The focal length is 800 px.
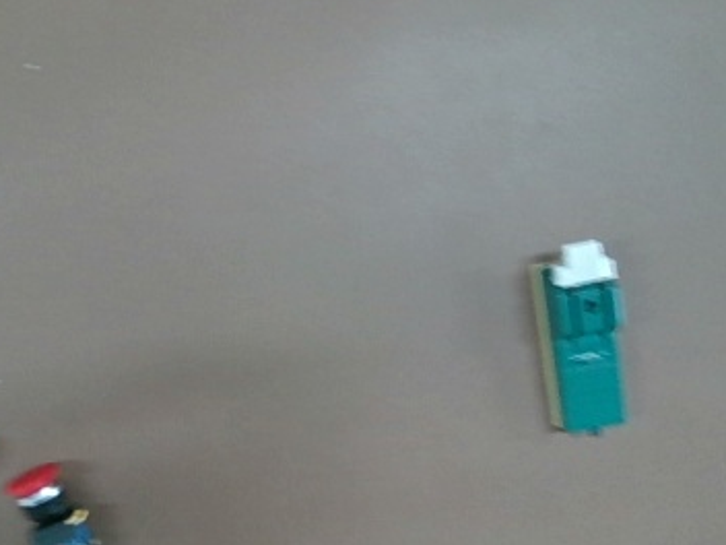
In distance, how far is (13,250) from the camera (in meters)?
0.546

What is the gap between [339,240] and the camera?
1.879ft

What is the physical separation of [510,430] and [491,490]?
47 mm

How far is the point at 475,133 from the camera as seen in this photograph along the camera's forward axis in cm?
58.0

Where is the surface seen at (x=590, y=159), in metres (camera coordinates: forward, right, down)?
(0.590, 0.160, -0.079)

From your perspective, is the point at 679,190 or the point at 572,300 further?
the point at 679,190

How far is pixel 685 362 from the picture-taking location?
1.990 ft

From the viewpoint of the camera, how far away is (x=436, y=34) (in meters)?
0.573

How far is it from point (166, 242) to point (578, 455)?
33.8 cm

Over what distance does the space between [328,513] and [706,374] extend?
0.294m

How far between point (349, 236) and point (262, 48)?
14.4 cm

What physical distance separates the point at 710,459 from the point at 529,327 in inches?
6.69

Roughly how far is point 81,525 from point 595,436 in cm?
37.8

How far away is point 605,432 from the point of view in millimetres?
602

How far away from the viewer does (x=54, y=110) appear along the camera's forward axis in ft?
1.788

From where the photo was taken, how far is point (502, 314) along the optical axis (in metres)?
0.589

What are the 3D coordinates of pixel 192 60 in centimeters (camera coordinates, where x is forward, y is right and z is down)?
(55.4, -11.9, -14.7)

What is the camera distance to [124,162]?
0.552 m

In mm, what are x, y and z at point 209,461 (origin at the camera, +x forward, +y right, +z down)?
(570, -112, 138)

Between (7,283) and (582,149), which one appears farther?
(582,149)

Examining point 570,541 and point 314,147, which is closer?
point 314,147
